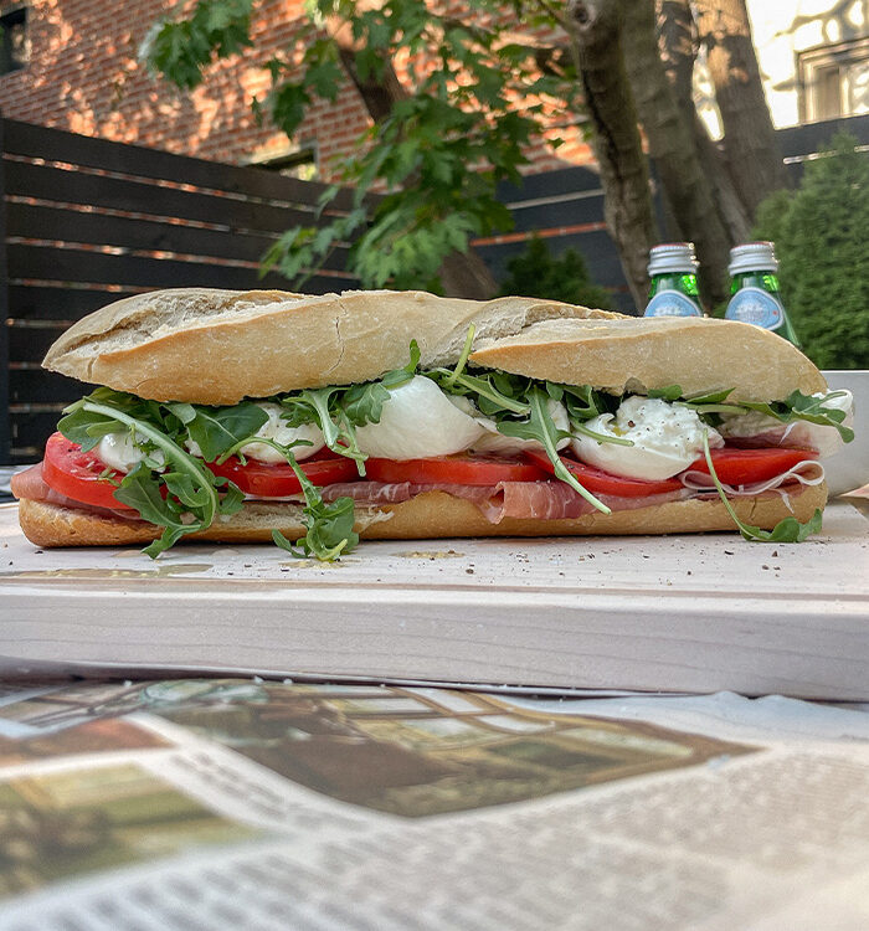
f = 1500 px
**Question:** How wide is the sandwich @ (422, 426), so I know how far to open the claw in millimeters? Just the number.
**Answer:** 91

**Question:** Decide: the top half of baguette @ (385, 332) or the white mozzarella ball @ (648, 437), larger in actual size.
**Answer:** top half of baguette

**Question:** what is distance of the sandwich @ (422, 426) to the camera
Use millimeters. Just the number.
**Answer:** 559

**Question:** How long is it, the crusty baguette @ (422, 520) in millimeters? Just the number.
**Answer:** 307

**Question:** How long is the sandwich @ (422, 426) in millimeters? Just the number.
**Answer:** 297

